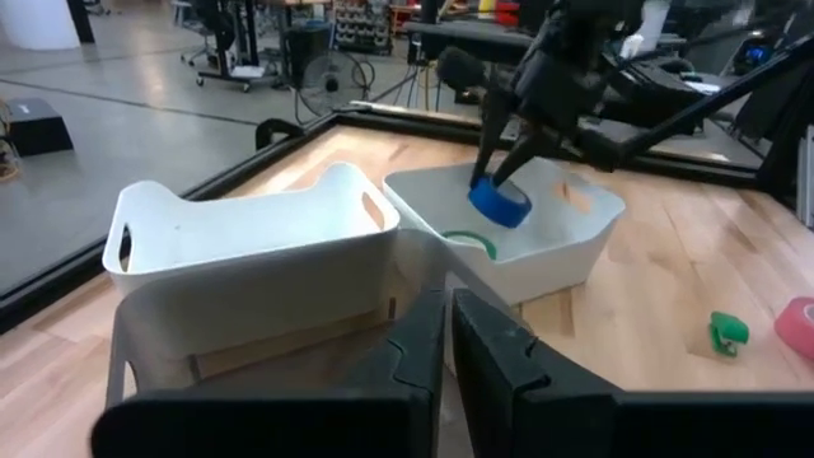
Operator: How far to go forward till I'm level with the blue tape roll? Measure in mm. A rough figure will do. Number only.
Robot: 291
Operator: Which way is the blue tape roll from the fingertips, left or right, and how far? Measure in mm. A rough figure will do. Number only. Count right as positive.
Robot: 83
